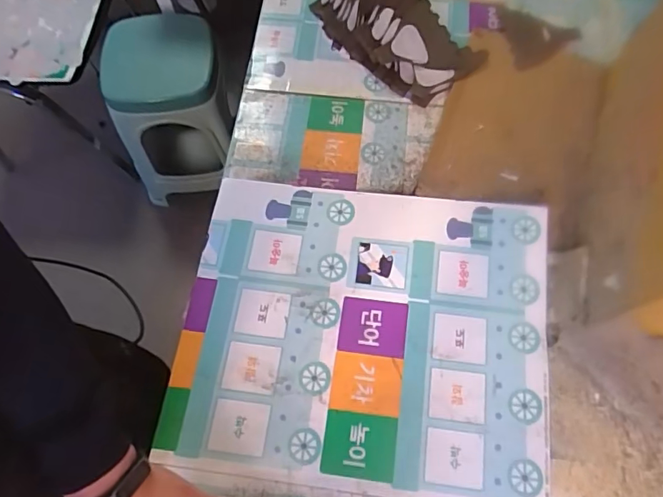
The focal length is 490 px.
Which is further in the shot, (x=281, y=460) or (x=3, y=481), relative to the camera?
(x=281, y=460)

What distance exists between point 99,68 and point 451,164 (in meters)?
1.104

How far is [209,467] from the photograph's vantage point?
0.574 metres

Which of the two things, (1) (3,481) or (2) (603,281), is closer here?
(1) (3,481)

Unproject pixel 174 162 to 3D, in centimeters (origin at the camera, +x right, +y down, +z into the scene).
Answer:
(-54.9, -30.3, 172.6)

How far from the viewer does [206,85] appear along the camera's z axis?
1.211 metres

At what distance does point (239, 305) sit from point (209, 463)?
189 millimetres

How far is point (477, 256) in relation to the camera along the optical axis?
649 millimetres

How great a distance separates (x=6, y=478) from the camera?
41.9 centimetres

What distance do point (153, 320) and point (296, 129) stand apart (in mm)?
1113

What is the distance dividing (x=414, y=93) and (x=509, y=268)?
0.317 m

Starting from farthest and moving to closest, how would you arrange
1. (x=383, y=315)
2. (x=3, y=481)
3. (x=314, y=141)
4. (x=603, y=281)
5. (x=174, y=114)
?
(x=174, y=114), (x=314, y=141), (x=383, y=315), (x=603, y=281), (x=3, y=481)

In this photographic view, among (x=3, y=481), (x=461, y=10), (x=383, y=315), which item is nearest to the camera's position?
(x=3, y=481)

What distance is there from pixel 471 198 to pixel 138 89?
3.263ft

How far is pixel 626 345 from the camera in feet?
1.591

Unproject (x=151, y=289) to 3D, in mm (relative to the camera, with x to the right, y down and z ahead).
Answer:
(-594, 135, 1635)

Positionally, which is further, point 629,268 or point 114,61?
point 114,61

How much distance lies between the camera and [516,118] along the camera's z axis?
28.41 inches

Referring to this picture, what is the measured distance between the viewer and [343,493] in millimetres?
556

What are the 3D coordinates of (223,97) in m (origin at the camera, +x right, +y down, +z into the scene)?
(-0.274, -0.384, 1.239)

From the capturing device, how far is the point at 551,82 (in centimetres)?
74.7

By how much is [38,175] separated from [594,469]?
62.27 inches

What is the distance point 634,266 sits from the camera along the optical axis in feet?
1.686
